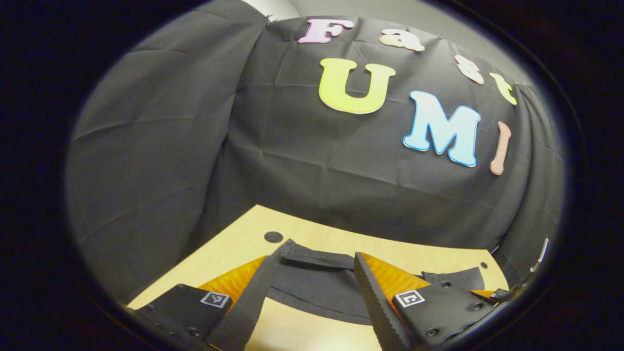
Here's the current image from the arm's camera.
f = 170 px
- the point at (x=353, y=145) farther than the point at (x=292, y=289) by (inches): 16.7
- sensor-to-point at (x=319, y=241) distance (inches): 20.9
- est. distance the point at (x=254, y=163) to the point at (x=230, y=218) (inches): 23.2
